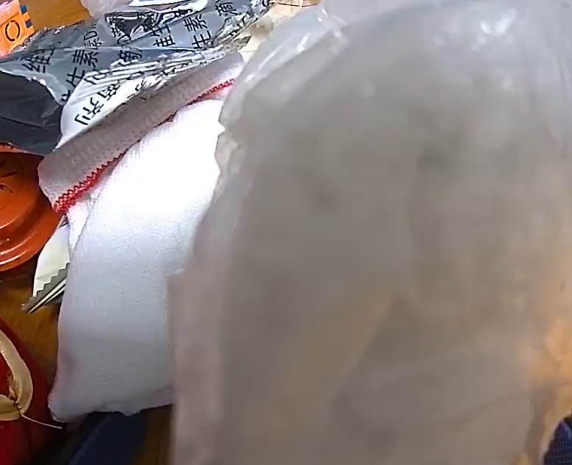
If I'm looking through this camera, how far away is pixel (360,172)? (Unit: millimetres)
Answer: 85 mm.
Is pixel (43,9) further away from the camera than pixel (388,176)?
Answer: Yes.
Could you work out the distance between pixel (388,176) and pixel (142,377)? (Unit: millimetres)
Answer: 65 mm.
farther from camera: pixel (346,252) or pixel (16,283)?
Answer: Pixel (16,283).
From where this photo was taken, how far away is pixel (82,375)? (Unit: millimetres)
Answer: 85 mm.
